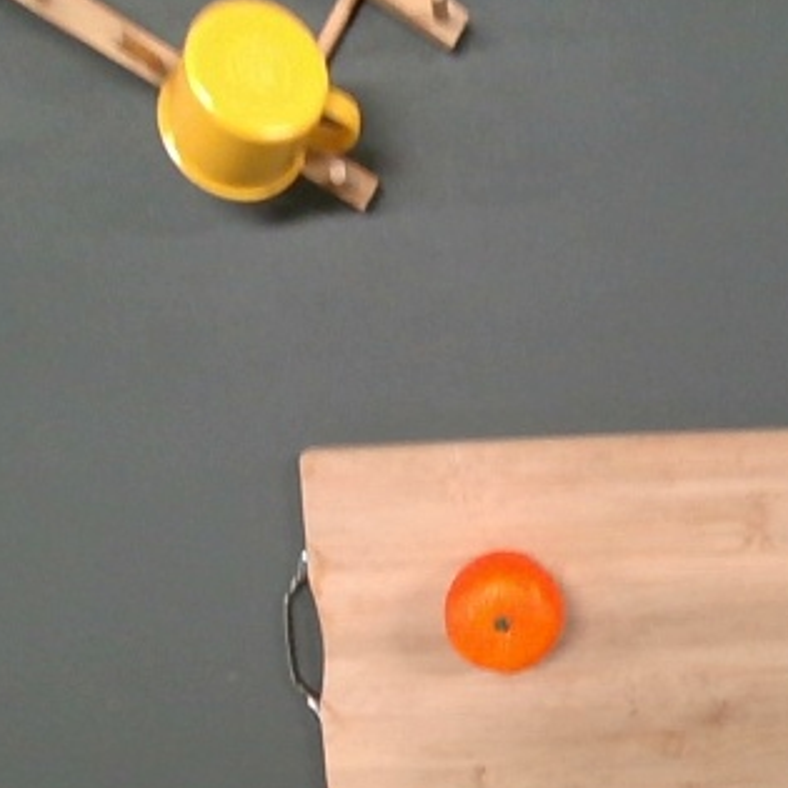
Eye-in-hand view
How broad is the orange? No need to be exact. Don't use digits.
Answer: Seven centimetres.
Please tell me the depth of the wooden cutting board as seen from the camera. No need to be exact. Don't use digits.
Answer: Fifty-nine centimetres.
